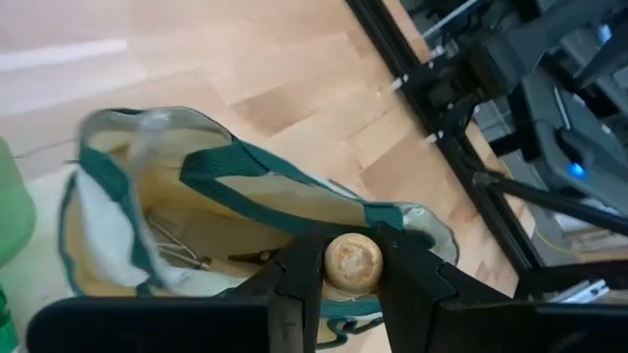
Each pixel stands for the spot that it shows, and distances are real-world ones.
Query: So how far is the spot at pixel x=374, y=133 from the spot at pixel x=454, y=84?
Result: 15.5cm.
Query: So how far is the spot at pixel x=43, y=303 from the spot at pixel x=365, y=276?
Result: 23.0cm.
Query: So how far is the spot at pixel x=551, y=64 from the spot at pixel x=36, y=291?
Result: 114.5cm.
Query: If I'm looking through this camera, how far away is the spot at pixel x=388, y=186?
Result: 44.0cm.
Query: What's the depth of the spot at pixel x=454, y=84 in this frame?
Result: 48.9cm.
